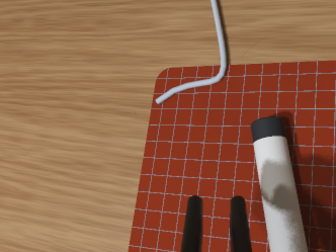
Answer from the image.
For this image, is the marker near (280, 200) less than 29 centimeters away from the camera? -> Yes.
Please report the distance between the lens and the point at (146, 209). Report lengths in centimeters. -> About 23.2 centimeters.
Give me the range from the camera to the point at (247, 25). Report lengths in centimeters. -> About 23.9 centimeters.
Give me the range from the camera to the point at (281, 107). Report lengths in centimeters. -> About 21.2 centimeters.
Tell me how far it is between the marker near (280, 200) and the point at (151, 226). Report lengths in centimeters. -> About 8.3 centimeters.
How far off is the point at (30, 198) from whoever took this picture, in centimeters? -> About 27.6 centimeters.
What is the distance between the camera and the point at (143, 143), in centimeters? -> About 24.9 centimeters.
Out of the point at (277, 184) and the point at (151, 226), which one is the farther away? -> The point at (151, 226).
